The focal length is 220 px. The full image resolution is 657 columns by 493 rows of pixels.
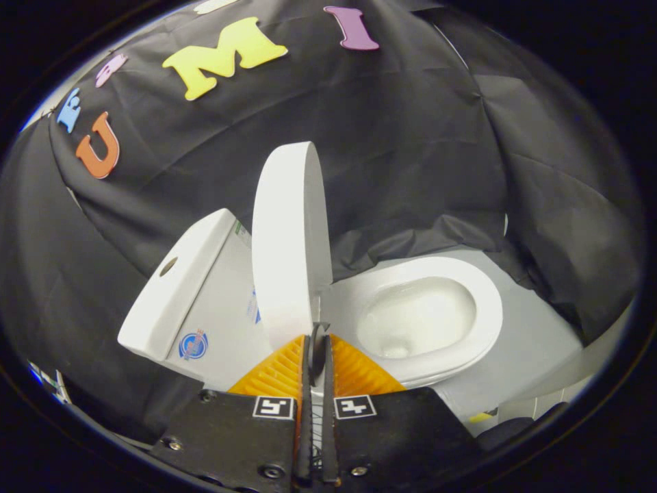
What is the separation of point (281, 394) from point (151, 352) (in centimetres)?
21.6

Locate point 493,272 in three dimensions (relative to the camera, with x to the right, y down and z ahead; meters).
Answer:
(0.761, 0.130, 0.792)

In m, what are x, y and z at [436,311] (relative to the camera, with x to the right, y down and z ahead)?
(0.305, 0.207, 0.538)

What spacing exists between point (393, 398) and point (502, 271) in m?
1.052

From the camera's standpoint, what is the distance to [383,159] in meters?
0.875

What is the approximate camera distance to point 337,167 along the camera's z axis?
85.6cm

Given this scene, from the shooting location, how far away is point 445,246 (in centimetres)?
104.4

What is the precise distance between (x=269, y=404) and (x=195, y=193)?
0.939 metres

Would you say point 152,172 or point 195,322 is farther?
point 152,172

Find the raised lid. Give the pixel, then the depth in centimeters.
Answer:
(286, 239), 13.1 centimeters

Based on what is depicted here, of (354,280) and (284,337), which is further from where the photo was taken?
(354,280)

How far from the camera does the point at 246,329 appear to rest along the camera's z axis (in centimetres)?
34.5

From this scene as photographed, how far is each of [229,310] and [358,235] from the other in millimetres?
926

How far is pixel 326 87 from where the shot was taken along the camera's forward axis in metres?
0.588

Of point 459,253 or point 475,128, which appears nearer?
point 475,128

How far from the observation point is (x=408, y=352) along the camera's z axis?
1.853 feet

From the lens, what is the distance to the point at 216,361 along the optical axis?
0.248m

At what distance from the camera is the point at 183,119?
52.9cm
